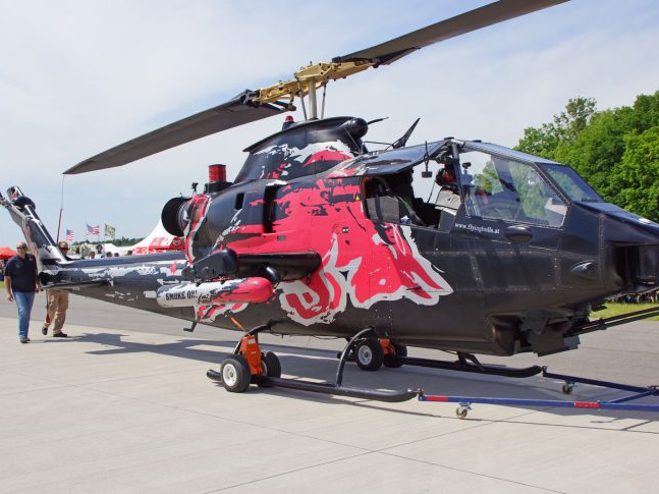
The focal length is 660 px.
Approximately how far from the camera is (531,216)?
641 centimetres

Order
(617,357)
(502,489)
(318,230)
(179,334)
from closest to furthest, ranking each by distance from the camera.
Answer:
(502,489) < (318,230) < (617,357) < (179,334)

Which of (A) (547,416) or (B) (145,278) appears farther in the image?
(B) (145,278)

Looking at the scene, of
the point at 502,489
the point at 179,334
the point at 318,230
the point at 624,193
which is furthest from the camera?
the point at 624,193

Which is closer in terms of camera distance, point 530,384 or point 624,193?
point 530,384

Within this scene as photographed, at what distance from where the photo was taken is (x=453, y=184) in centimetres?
714

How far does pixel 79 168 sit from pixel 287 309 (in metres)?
5.42

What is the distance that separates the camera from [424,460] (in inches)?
204

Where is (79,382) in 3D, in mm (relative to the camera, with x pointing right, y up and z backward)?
(-3407, -1849, -9013)

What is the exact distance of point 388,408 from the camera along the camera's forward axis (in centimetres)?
708

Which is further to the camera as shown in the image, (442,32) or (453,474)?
(442,32)

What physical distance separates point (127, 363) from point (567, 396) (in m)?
6.86

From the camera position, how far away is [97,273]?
39.8ft

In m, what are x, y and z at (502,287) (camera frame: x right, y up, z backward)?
(1.73, -0.41, -6.57)

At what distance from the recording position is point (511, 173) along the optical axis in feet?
21.8

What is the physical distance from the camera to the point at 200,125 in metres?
10.1

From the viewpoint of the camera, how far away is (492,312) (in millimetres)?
6689

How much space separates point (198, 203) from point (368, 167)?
3288mm

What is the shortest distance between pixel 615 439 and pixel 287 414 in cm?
319

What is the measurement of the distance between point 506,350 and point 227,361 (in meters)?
3.48

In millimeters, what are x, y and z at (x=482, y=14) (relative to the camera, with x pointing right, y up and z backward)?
(1459, 2218, -6291)

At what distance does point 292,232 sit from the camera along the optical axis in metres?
8.47

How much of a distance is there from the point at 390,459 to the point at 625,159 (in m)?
39.6
